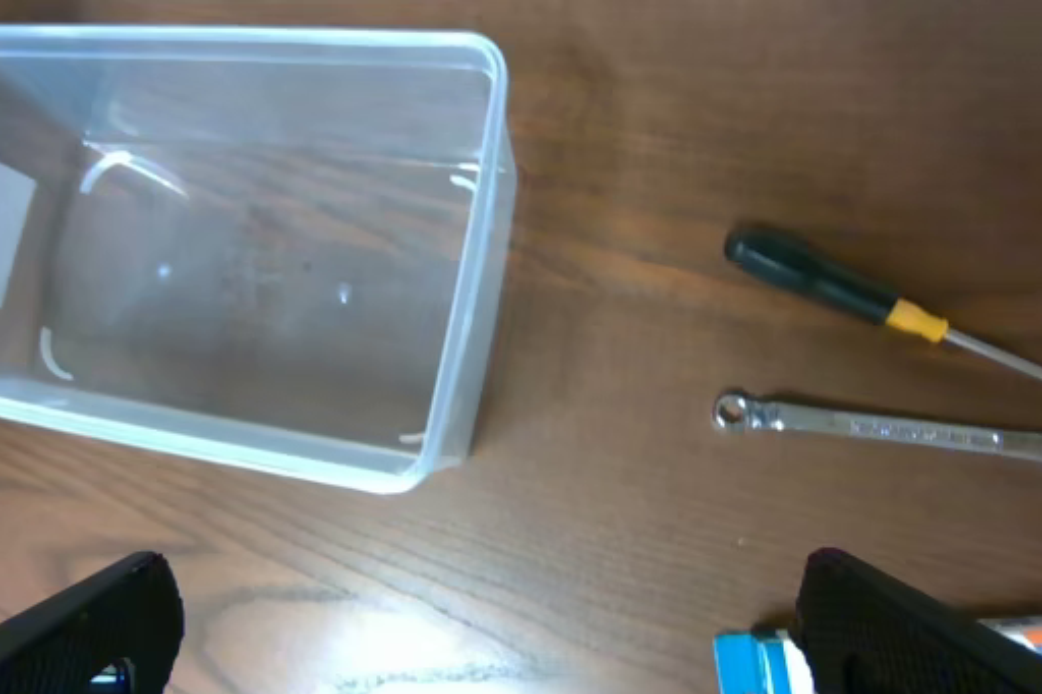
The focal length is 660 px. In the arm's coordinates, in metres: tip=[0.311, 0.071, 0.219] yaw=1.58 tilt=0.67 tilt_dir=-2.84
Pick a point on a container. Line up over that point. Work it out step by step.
Container: at (171, 261)
Where the gripper would land: (585, 533)
Offset right in the image ≈ -0.242 m
Offset up in the image ≈ 0.153 m
Image right, in the arm's axes = (cos(yaw), sin(yaw)) = (cos(1.58), sin(1.58)) = (-0.009, 1.000)
Image up, in the arm's axes = (-sin(yaw), cos(yaw)) = (-1.000, -0.009)
Move = offset right × image right + offset up × image up = -0.242 × (-0.009, 1.000) + 0.153 × (-1.000, -0.009) = (-0.151, -0.243) m
Target = tip + move = (0.311, 0.071) + (-0.151, -0.243) = (0.160, -0.172) m
Distance to move = √((-0.151)² + (-0.243)²) = 0.286 m
Already lined up (within 0.02 m)? 0.286 ≥ 0.02, so no
